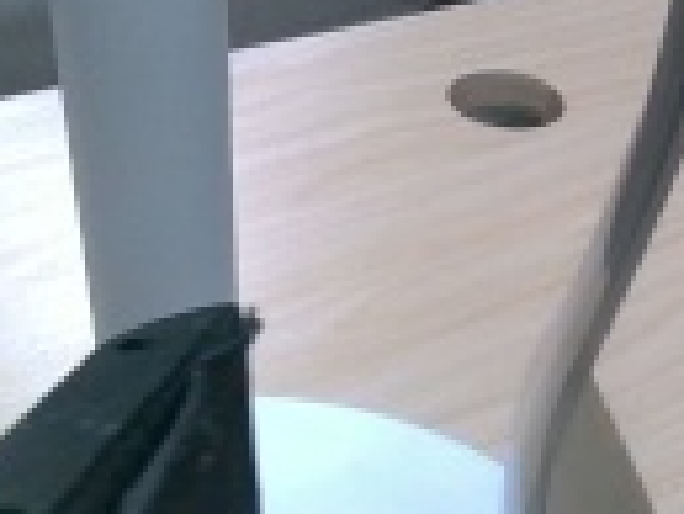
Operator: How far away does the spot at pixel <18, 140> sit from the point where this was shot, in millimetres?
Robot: 443mm
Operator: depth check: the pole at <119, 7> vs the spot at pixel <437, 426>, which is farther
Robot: the spot at pixel <437, 426>
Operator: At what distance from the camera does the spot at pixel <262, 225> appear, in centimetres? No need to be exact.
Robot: 41cm
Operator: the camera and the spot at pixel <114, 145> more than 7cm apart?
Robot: yes
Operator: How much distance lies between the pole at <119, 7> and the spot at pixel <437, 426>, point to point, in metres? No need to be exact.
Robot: 0.22m
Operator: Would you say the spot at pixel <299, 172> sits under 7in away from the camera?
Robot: no
